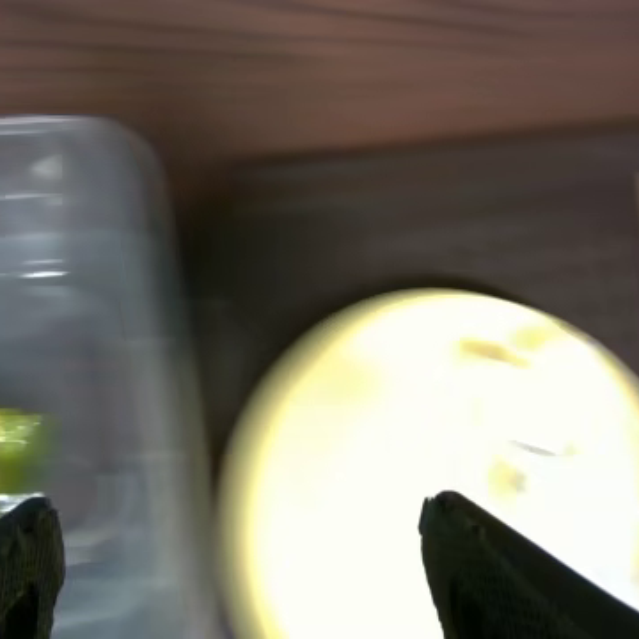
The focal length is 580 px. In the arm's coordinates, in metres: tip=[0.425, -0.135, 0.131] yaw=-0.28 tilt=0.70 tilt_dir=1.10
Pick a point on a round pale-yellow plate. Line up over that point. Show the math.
Round pale-yellow plate: pixel (442, 391)
Spot straight below the gripper: (180, 486)
Gap right in the picture ≈ 0.109 m
Gap up in the picture ≈ 0.039 m
Picture right, in the arm's axes = (cos(yaw), sin(yaw)) = (cos(-0.28), sin(-0.28)) = (0.961, -0.276)
Picture up, in the arm's axes = (-sin(yaw), cos(yaw)) = (0.276, 0.961)
Move = gap right × picture right + gap up × picture up = 0.109 × (0.961, -0.276) + 0.039 × (0.276, 0.961) = (0.116, 0.007) m
Goal = tip + move = (0.425, -0.135) + (0.116, 0.007) = (0.541, -0.128) m
Distance to move = √(0.116² + 0.007²) = 0.116 m
Lined up before the move (within 0.02 m)? 0.116 ≥ 0.02, so no
